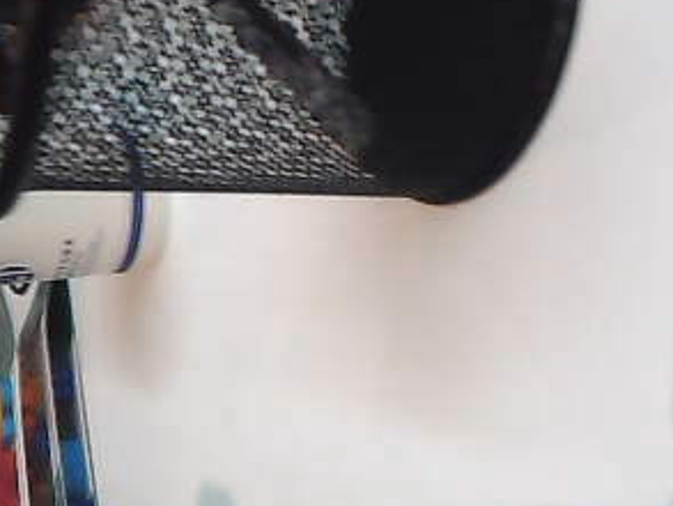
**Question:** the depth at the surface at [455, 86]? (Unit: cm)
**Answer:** Estimated at 19.7 centimetres.

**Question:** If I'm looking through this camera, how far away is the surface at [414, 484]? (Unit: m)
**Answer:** 0.235 metres.

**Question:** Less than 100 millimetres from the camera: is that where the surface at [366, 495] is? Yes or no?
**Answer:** No

